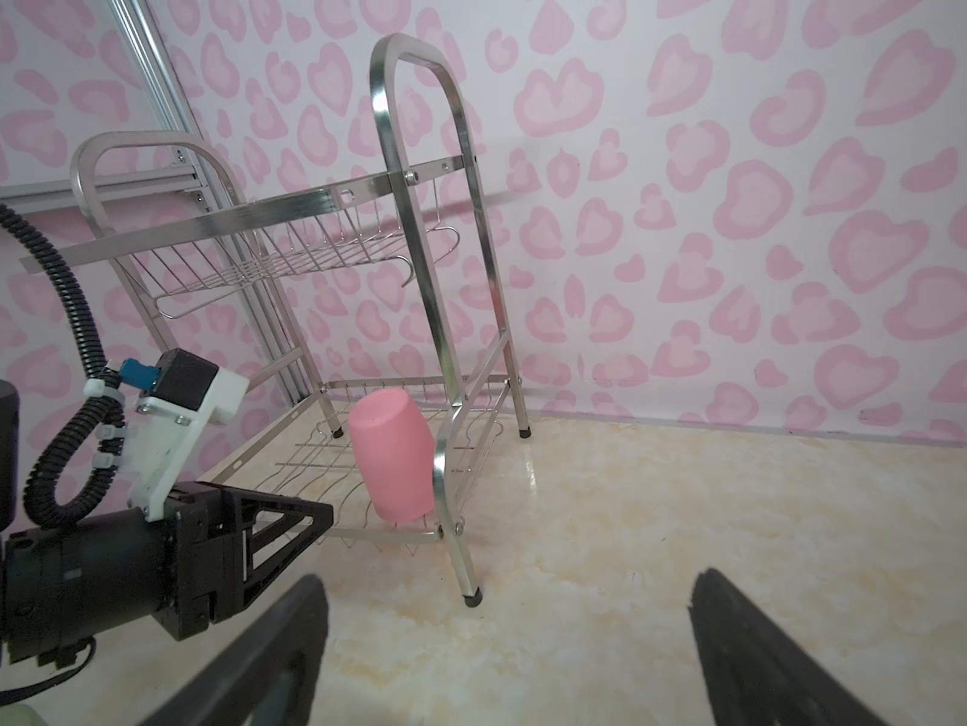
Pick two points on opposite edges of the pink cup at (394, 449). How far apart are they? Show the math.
True size ≈ 12.0 cm
Endpoints: (377, 391), (416, 519)
Size in pixels = √((416 - 377)² + (519 - 391)²) = 134 px
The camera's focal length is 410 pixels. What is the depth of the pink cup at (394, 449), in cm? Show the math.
Distance from the camera = focal length · true size / size in pixels = 410 · 12.0 / 134 = 36.7 cm
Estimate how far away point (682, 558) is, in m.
0.36
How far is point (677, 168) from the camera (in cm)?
43.2
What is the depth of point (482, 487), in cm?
48.6
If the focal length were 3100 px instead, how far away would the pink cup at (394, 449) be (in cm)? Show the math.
Distance from the camera = focal length · true size / size in pixels = 3100 · 12.0 / 134 = 277.6 cm
